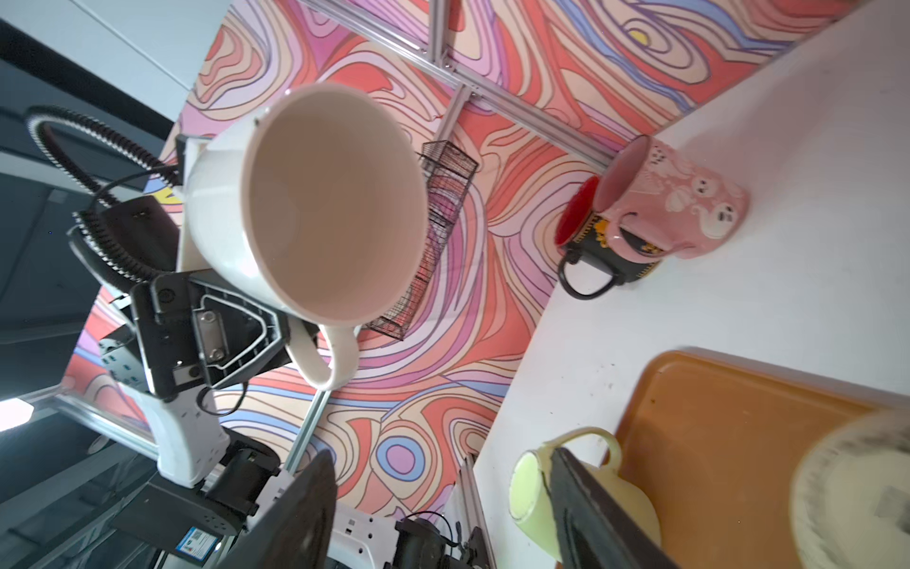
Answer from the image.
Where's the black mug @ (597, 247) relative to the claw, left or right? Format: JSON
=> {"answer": "right"}
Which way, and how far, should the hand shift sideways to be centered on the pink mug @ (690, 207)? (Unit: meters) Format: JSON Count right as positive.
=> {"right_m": 0.249}
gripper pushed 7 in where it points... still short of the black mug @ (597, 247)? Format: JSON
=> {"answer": true}
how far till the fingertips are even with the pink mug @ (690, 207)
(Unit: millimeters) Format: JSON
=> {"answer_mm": 256}
